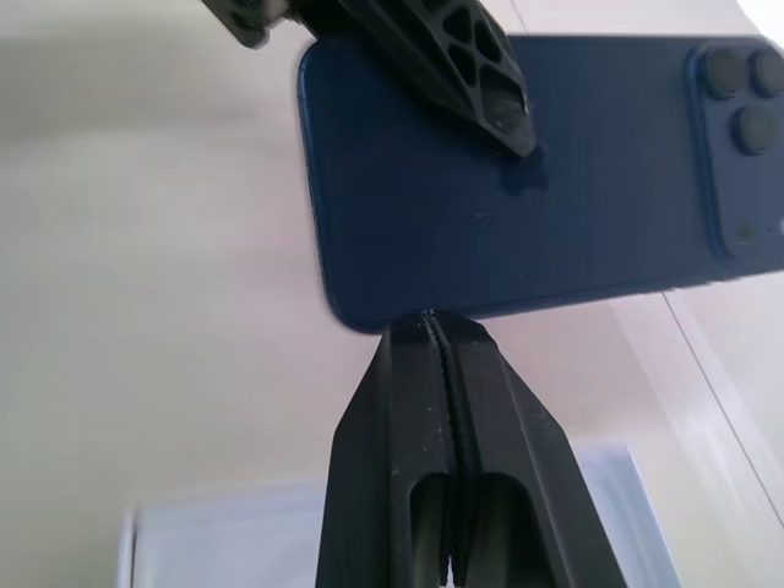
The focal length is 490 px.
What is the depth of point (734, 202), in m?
0.138
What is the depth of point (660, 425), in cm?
22.6
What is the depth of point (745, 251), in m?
0.138
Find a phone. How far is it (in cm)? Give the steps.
Pixel: (646, 190)
Edges: (540, 37), (545, 306)
Size in the image = sqrt((545 - 540)**2 + (306 - 37)**2) = 269 px
Physical size ~ 7.1 cm
Distance = focal length * physical size / size in the image = 490 * 7.1 / 269 = 12.9 cm
